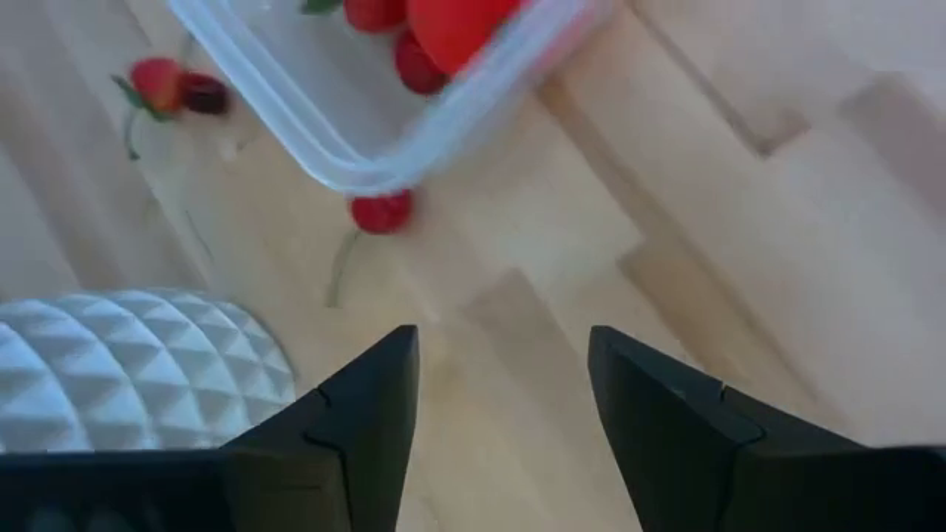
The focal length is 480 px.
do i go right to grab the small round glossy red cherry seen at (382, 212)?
No.

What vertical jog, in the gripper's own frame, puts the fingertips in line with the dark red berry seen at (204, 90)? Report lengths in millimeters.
It's 53 mm up in the gripper's frame.

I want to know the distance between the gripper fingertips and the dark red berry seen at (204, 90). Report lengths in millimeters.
Looks like 199 mm.

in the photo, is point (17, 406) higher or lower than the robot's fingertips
Point (17, 406) is lower in the photo.

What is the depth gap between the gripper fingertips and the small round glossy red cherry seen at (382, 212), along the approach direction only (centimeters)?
8.3 cm along the approach axis.

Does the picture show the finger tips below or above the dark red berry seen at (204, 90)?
The finger tips appear below the dark red berry seen at (204, 90) in the picture.

